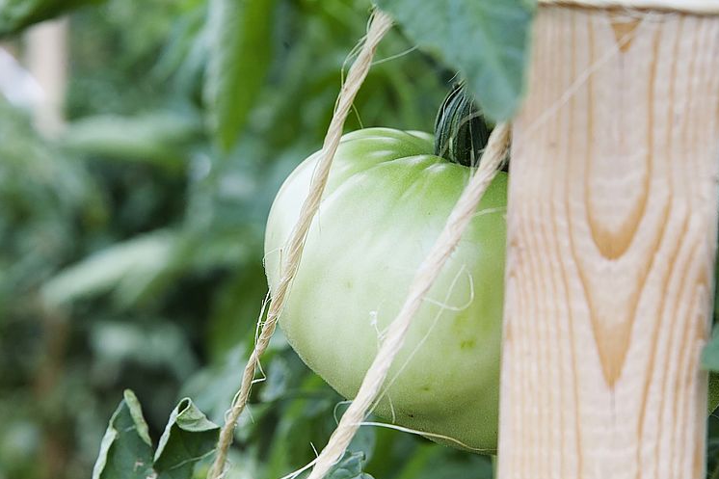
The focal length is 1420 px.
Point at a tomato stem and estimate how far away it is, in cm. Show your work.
Position in the image: (460, 129)
Endpoints: (457, 84), (465, 165)
Size in pixels = √((465 − 457)² + (165 − 84)²) = 81 px
Actual size ≈ 1.8 cm
Distance from the camera = focal length × actual size / size in pixels = 1420 × 1.8 / 81 = 31.6 cm
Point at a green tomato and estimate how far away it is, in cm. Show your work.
Position in the image: (381, 276)
Endpoints: (343, 137), (467, 449)
Size in pixels = √((467 − 343)² + (449 − 137)²) = 336 px
Actual size ≈ 7.0 cm
Distance from the camera = focal length × actual size / size in pixels = 1420 × 7.0 / 336 = 29.6 cm
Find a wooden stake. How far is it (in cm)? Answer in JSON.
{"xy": [610, 288], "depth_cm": 26.3}
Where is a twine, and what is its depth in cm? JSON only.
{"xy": [295, 249], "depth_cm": 29.3}
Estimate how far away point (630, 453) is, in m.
0.263
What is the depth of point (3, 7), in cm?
40.8
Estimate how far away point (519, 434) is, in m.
0.268
